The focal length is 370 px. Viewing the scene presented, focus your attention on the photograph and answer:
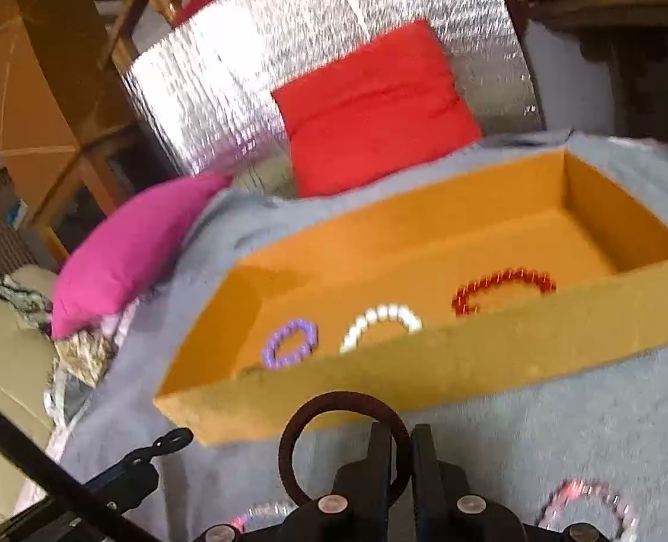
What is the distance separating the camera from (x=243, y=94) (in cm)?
88.1

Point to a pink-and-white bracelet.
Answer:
(589,504)

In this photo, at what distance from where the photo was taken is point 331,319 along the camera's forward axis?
1.067 feet

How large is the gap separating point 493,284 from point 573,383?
4.01 inches

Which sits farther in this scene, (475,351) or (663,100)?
(663,100)

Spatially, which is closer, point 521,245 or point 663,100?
point 521,245

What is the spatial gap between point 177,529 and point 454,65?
969 millimetres

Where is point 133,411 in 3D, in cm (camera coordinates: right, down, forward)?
(-26.8, 16.4, 39.5)

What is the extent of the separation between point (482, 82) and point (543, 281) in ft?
2.439

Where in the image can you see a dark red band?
(343,402)

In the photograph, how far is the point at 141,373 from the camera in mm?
469

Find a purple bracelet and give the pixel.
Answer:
(292, 345)

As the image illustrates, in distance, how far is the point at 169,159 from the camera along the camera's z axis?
0.998 meters

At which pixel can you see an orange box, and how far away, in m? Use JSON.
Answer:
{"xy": [449, 371], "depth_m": 0.175}

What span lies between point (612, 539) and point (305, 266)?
0.357 metres

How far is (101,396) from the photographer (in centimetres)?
49.5

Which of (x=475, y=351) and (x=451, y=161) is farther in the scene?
(x=451, y=161)

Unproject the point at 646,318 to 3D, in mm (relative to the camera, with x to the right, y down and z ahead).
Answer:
(157, 17, 134)

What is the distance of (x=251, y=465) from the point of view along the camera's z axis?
0.229m

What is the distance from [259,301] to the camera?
0.423 metres

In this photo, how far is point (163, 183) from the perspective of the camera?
3.418 feet
